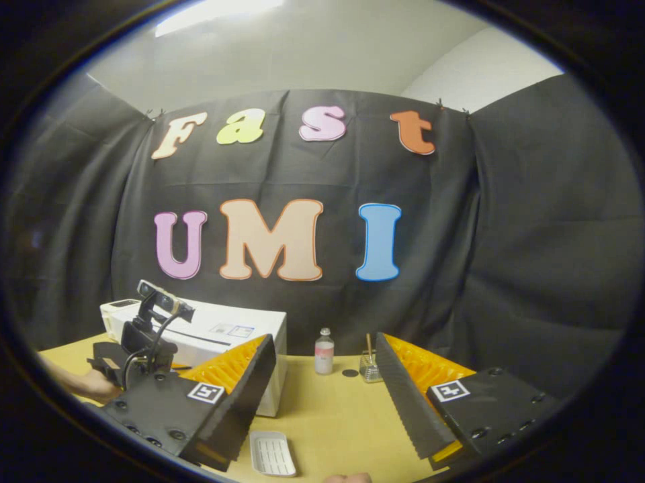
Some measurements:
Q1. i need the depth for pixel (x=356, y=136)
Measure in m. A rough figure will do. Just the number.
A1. 0.79

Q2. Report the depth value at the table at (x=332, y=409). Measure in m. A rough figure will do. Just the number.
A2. 0.40

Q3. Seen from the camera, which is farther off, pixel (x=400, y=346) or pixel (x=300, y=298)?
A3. pixel (x=300, y=298)

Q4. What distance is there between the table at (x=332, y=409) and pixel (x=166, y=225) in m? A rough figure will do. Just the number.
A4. 0.96

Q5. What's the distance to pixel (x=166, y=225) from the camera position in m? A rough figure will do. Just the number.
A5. 0.74

